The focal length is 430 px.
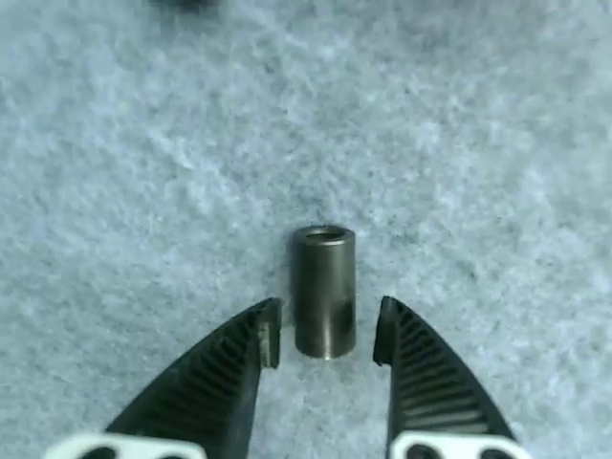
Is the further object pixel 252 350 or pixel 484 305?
pixel 484 305

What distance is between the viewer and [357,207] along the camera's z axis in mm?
124

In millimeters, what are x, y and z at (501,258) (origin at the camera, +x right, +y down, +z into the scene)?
(55, 9, 128)

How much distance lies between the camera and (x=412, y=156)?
0.395ft

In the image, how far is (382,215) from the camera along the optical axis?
12.5cm

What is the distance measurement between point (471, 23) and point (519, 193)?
1.89 inches

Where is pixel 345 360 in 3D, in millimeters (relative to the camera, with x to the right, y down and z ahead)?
(9, 41, 137)

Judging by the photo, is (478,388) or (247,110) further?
(247,110)

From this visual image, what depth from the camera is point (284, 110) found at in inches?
4.62

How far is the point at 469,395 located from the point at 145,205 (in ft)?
0.32

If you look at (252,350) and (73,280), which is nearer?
(252,350)

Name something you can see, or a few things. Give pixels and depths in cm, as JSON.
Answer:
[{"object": "carpet", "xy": [143, 143], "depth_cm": 12.0}, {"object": "loose sleeve", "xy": [324, 293], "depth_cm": 10.8}]

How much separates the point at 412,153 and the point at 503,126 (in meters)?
0.03

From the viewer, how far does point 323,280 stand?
108mm

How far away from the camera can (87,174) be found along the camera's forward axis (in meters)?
0.12

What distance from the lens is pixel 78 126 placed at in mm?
118

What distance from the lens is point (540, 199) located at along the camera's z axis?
4.86 inches

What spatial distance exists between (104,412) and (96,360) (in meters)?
0.02
